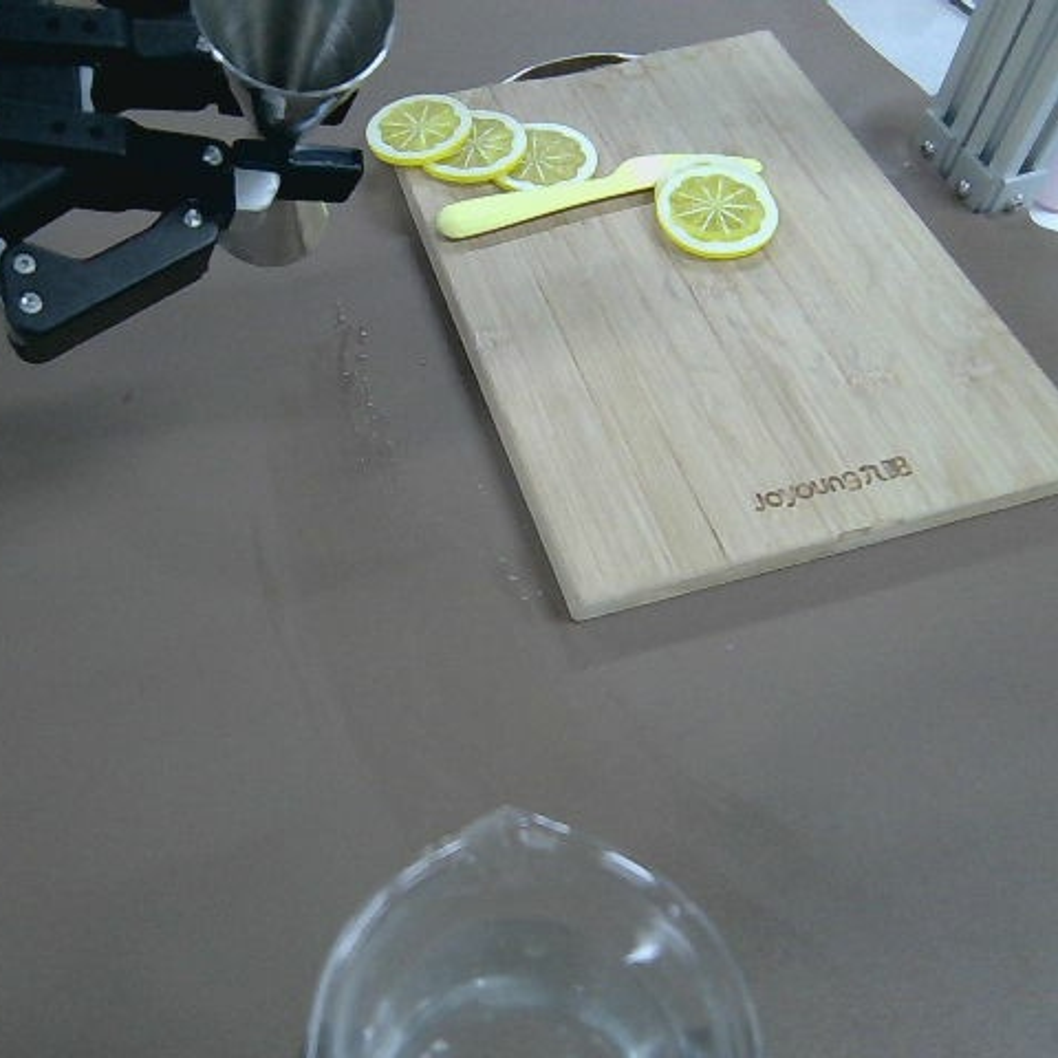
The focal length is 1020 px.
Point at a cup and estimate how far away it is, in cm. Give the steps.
Pixel: (525, 942)
Opposite edges: (342, 932), (715, 932)
Span in pixels = 715 − 342 = 373 px
Physical span ≈ 12.5 cm
Depth = focal length × physical span ÷ span in pixels = 1020 × 12.5 ÷ 373 = 34.2 cm
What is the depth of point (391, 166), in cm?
56.3
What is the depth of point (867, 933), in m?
0.34
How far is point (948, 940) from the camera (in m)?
0.34
